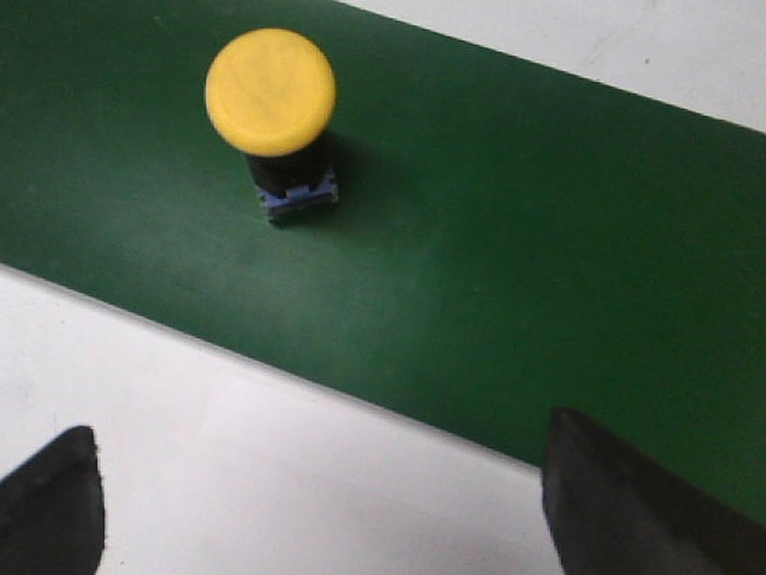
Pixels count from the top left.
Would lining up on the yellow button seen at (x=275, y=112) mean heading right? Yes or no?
No

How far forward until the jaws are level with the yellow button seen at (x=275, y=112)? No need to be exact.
9 centimetres

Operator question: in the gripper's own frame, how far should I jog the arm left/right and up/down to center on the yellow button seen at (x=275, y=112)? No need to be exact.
1 centimetre to the left / 5 centimetres up

